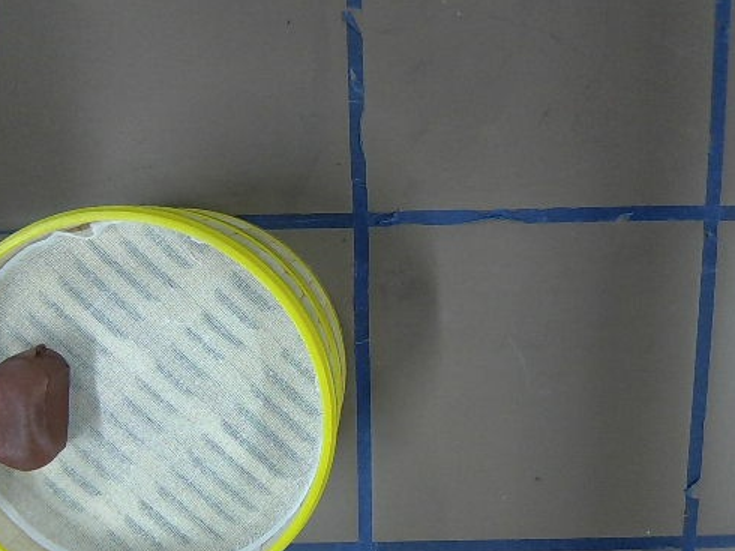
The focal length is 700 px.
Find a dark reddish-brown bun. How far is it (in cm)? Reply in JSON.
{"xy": [23, 407], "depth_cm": 37.2}
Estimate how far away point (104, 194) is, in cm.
46.5
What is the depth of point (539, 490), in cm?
49.9
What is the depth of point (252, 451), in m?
0.41
